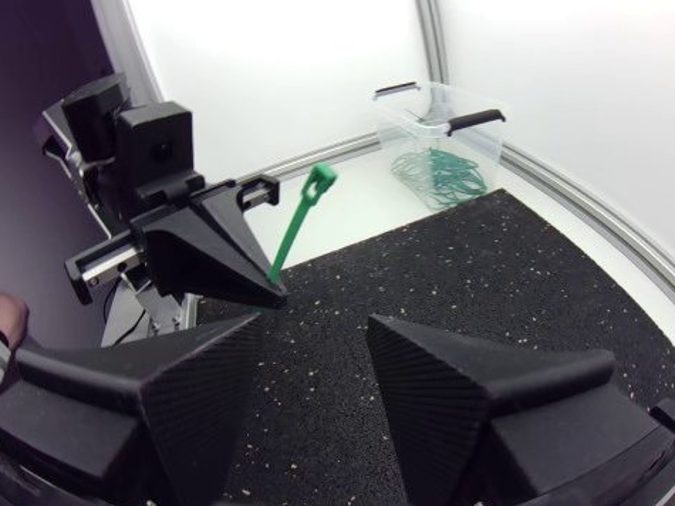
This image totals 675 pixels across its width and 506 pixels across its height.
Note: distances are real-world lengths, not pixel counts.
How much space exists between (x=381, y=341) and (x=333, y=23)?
776 mm

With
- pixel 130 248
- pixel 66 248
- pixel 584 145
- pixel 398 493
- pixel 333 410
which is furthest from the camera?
pixel 66 248

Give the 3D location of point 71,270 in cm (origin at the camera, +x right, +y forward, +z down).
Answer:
(-14.3, 13.1, 1.2)

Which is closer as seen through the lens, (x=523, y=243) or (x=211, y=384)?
(x=211, y=384)

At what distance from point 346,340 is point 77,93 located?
1.245 feet

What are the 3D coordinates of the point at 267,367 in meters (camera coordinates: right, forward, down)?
(-0.086, 0.382, 0.145)

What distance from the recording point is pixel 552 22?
14.09 inches

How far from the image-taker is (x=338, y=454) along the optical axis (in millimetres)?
284

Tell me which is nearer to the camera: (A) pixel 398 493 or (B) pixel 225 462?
(B) pixel 225 462

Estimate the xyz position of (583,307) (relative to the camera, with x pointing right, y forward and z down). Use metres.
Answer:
(0.321, 0.328, 0.075)

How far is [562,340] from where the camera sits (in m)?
0.309

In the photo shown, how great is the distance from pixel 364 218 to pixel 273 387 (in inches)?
13.90

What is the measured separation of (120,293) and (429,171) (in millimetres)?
670

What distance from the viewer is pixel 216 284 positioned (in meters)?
0.167

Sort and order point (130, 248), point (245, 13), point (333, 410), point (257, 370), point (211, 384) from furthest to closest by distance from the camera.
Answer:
point (245, 13) → point (257, 370) → point (333, 410) → point (130, 248) → point (211, 384)

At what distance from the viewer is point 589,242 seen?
416 millimetres

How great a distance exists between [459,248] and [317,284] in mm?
222

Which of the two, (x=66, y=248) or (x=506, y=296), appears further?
(x=66, y=248)

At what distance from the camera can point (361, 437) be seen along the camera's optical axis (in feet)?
0.965

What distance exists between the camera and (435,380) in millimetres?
71

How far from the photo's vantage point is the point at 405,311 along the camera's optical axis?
1.333ft

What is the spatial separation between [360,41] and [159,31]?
486 mm

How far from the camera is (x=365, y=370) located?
1.165 ft
